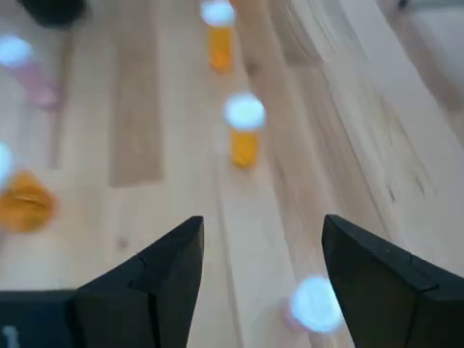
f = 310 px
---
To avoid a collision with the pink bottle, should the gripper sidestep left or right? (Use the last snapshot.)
right
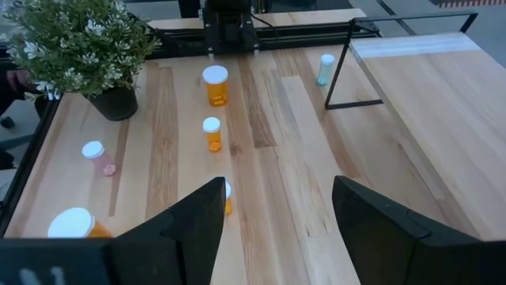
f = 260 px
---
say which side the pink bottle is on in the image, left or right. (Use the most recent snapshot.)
left
